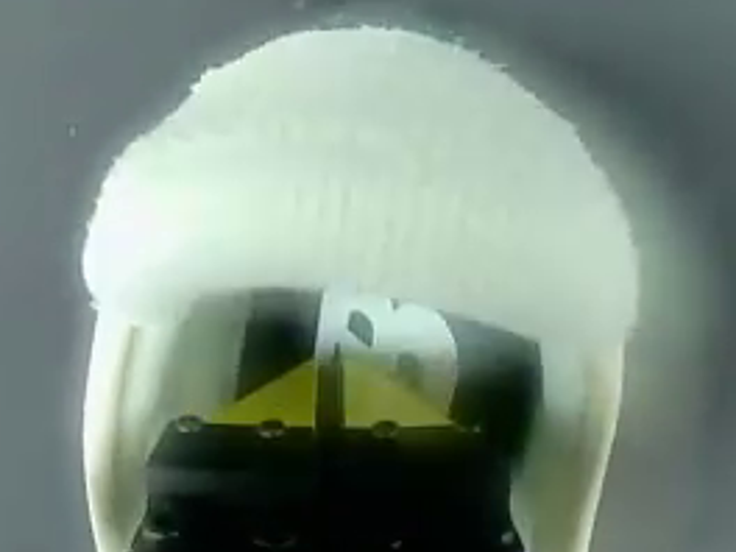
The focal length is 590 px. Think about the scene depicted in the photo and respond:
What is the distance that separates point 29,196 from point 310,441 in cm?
11.8

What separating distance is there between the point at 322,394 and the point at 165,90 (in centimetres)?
9.2

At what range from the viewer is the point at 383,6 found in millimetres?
135

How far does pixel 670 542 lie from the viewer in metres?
0.184

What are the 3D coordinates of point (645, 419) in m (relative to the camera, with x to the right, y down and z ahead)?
(0.086, 0.049, 0.168)

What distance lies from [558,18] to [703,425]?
5.45 inches

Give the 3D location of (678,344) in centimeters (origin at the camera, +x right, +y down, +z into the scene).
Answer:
(9.4, 2.5, 16.2)

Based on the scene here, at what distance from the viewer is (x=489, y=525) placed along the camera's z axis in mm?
74

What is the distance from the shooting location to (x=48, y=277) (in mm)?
155

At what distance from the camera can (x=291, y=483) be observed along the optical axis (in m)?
0.076

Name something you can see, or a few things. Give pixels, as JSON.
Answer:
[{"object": "sneaker", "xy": [358, 171]}]

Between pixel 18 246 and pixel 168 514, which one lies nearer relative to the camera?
pixel 168 514

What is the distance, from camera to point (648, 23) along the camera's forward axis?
13.7cm

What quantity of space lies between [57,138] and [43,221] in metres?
0.025

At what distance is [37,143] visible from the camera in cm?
14.4

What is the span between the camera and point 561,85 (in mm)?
141

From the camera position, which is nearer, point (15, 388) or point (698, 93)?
point (698, 93)

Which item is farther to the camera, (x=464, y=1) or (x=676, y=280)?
(x=676, y=280)
